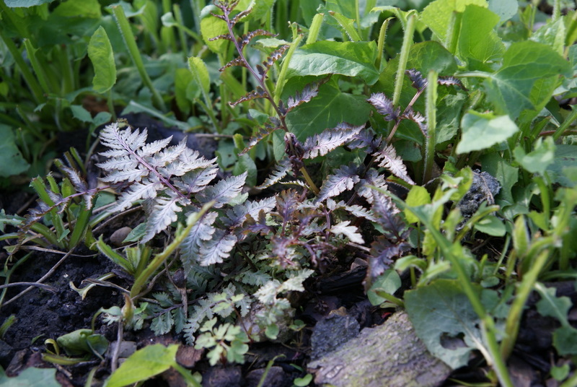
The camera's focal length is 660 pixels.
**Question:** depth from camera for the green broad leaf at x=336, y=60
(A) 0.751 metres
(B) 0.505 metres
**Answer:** (B) 0.505 metres

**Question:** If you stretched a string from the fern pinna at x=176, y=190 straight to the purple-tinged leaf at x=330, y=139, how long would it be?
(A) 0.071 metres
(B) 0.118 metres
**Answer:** (B) 0.118 metres

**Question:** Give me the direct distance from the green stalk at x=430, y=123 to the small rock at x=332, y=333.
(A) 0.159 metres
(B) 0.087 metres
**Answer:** (A) 0.159 metres

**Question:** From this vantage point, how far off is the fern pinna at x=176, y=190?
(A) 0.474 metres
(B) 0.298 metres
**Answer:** (A) 0.474 metres

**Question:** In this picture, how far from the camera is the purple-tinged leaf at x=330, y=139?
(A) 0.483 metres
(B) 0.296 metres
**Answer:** (A) 0.483 metres

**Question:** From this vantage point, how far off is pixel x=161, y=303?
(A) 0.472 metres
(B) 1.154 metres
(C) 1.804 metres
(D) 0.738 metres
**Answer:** (A) 0.472 metres

